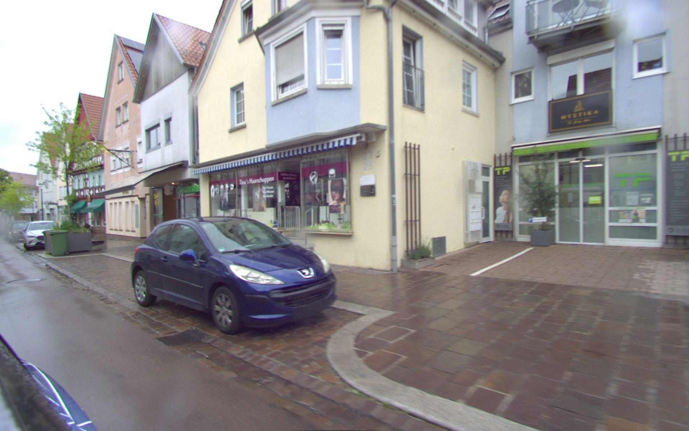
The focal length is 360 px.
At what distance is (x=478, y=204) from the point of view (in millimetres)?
11119

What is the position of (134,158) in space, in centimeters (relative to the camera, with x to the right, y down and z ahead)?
(-1270, -334, 2224)

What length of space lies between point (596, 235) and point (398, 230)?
22.0 ft

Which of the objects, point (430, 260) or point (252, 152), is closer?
point (430, 260)

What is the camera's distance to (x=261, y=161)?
35.4 feet

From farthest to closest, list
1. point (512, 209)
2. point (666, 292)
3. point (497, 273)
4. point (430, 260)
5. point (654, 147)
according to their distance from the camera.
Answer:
point (512, 209) > point (654, 147) > point (430, 260) > point (497, 273) > point (666, 292)

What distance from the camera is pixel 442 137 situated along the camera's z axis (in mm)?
9998

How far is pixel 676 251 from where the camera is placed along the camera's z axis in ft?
29.3

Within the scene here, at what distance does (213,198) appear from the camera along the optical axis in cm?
1406

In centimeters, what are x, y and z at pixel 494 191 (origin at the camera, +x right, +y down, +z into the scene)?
(539, -75, 1243)

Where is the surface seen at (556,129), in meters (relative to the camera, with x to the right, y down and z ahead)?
(6.72, -2.56, 11.08)

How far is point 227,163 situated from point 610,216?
11.9 metres

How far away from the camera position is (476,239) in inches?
436

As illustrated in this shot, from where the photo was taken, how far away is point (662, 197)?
9.51 meters

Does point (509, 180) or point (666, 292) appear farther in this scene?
point (509, 180)

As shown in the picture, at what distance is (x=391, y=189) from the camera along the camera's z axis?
8.25 m

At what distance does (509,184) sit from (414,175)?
16.7 feet

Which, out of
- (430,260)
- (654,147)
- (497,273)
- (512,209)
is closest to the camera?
(497,273)

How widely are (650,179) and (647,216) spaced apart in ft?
3.17

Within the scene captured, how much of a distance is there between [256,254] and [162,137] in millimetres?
15427

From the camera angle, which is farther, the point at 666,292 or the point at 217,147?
the point at 217,147

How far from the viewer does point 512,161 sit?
12.1m

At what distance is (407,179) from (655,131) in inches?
267
